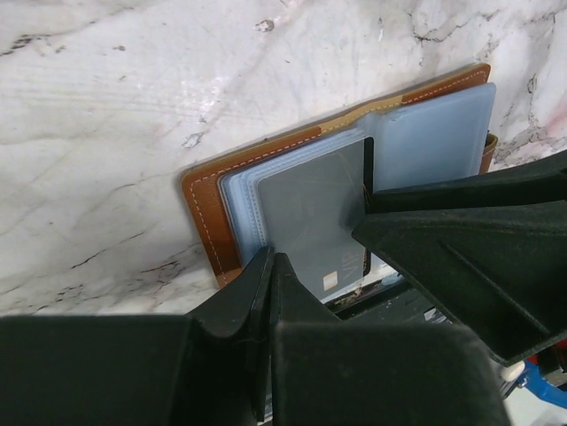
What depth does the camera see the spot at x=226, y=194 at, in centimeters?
13.0 centimeters.
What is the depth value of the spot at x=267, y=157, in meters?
0.133 meters.
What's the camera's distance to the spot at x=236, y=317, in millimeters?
79 millimeters.
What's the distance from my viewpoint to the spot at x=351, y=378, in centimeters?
3.0 centimeters.
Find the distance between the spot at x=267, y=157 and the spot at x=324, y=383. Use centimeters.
11.0 centimeters.
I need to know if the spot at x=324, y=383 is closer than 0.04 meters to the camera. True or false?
True.
